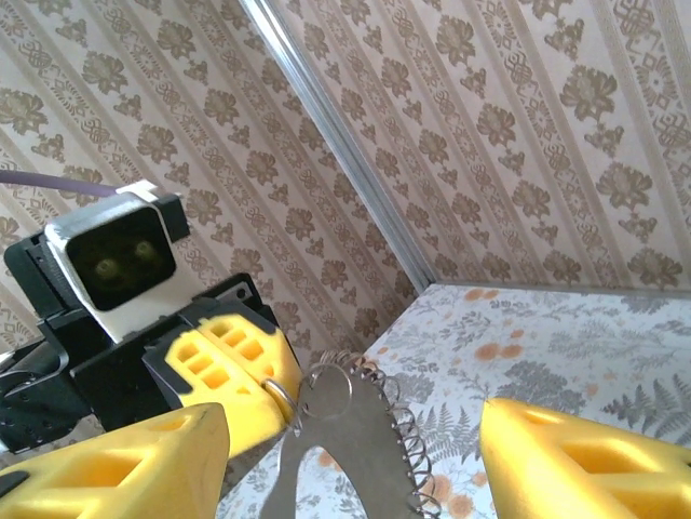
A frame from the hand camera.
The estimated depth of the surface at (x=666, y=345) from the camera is fifty-one centimetres.
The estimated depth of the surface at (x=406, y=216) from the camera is ninety-six centimetres.
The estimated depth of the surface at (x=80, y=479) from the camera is seven centimetres.
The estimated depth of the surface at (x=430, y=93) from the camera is sixty-nine centimetres.
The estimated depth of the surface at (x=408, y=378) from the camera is seventy-three centimetres.
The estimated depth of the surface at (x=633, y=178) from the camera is fifty-four centimetres.
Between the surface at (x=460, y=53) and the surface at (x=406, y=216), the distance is forty centimetres.
